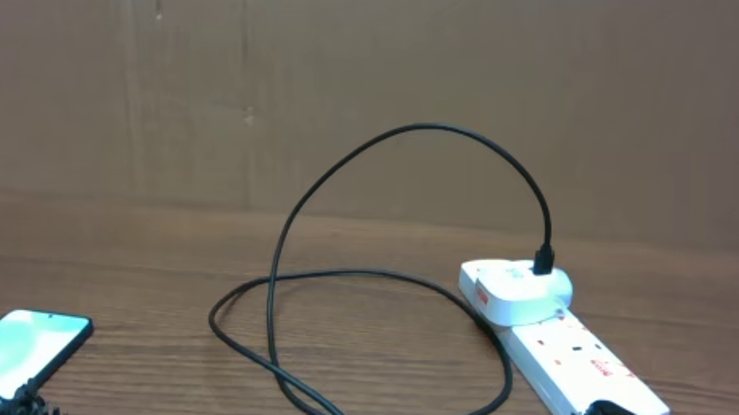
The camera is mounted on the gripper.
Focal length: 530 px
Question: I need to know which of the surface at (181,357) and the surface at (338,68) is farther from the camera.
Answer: surface at (338,68)

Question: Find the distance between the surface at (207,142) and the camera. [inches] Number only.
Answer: 24.1

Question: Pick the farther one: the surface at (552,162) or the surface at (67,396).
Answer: surface at (552,162)

